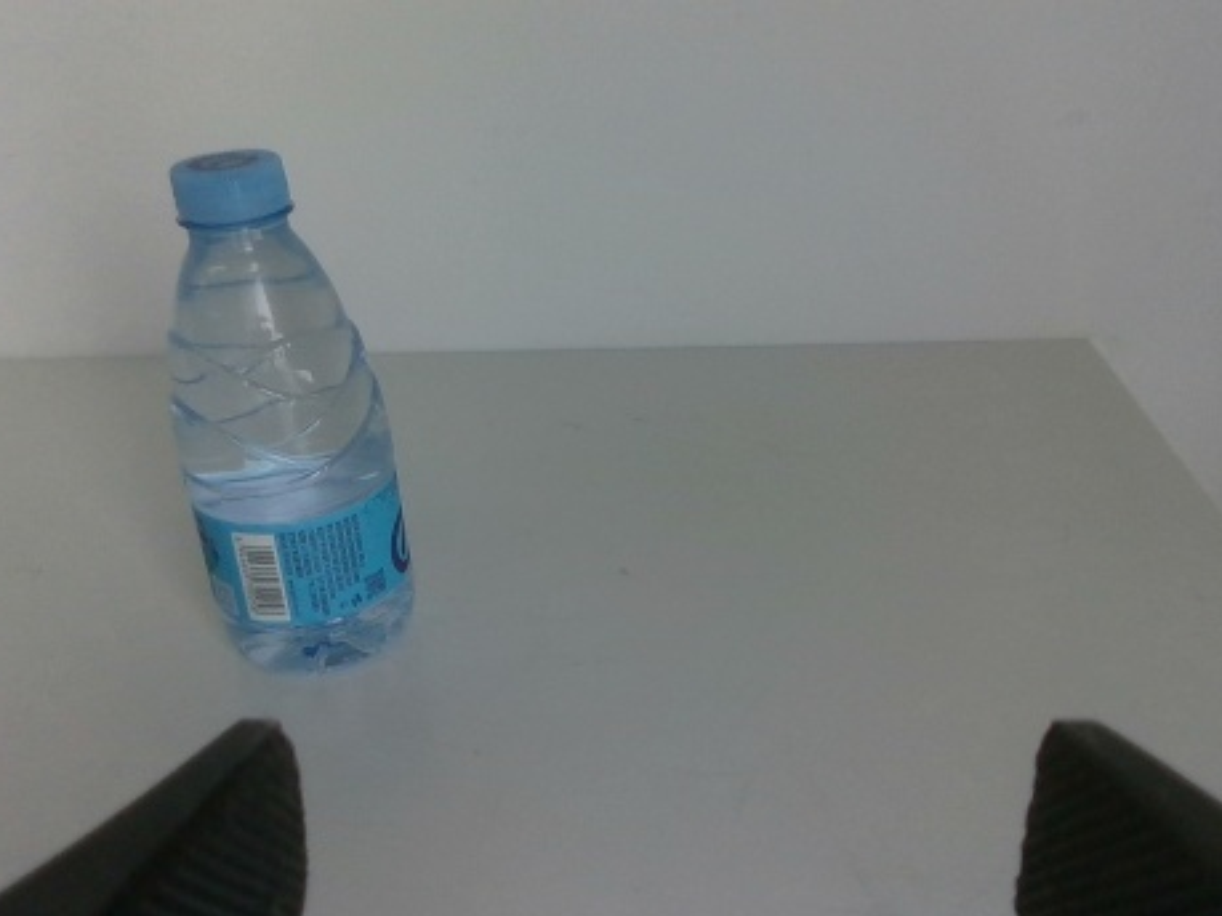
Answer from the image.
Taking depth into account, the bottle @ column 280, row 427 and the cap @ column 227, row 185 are 0.072 meters apart.
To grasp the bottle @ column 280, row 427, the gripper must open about 0.064 meters.
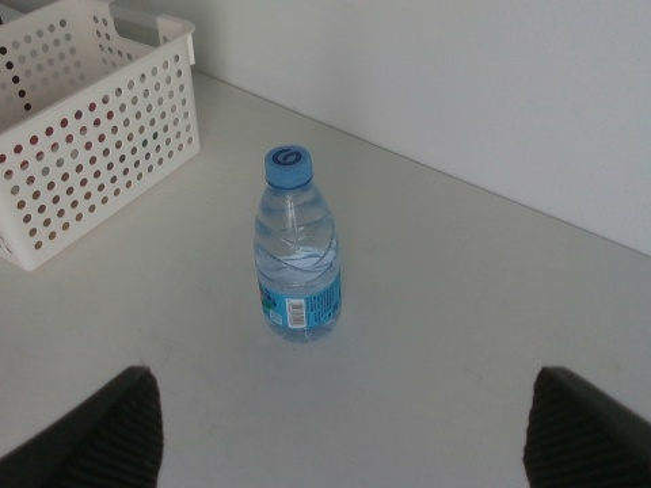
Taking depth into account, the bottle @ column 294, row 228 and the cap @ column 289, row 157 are 0.049 meters apart.
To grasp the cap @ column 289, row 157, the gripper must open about 0.029 meters.
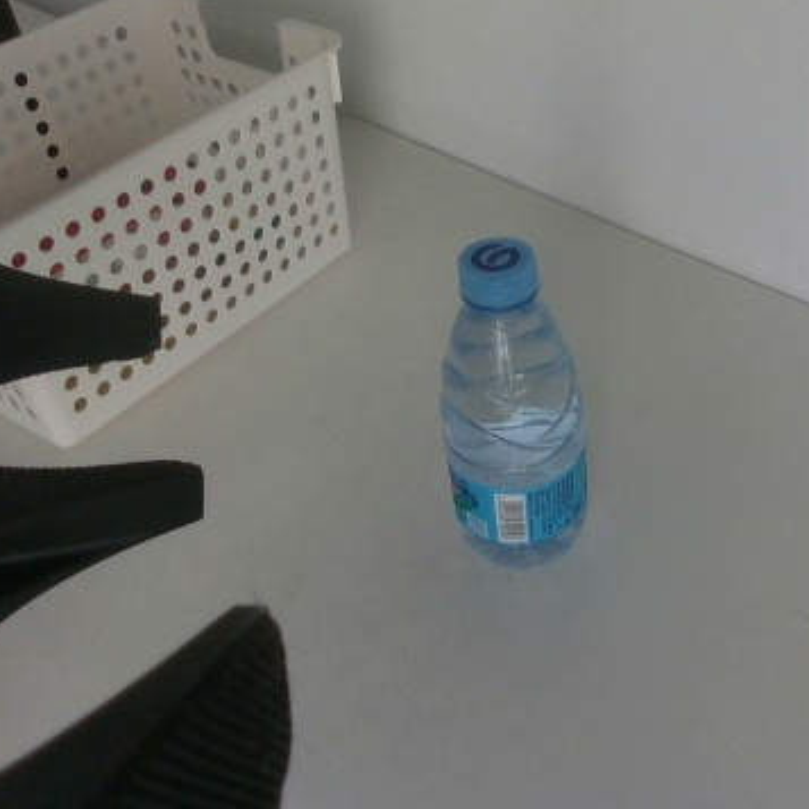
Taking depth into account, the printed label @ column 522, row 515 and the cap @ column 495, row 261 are 0.120 meters apart.
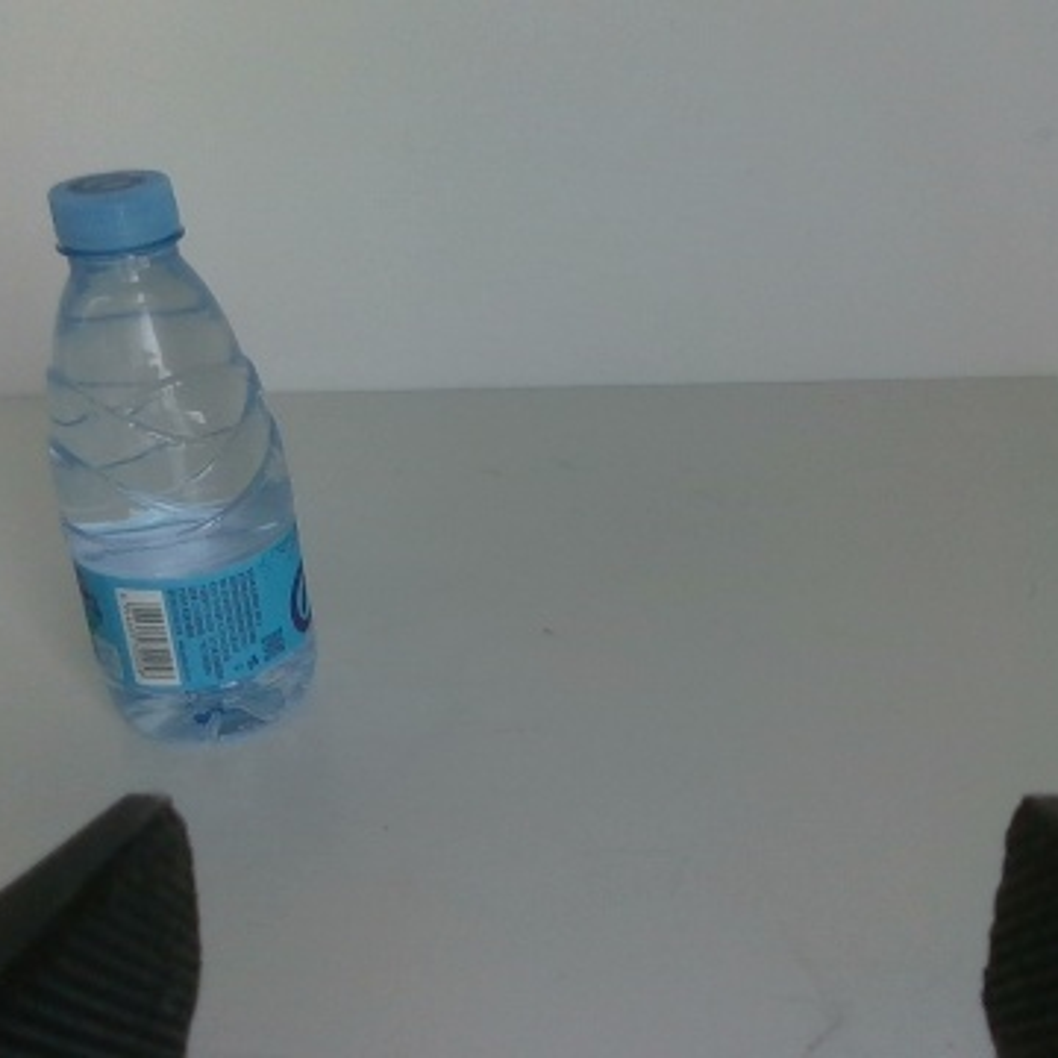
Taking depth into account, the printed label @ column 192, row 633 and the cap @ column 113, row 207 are 0.122 meters apart.
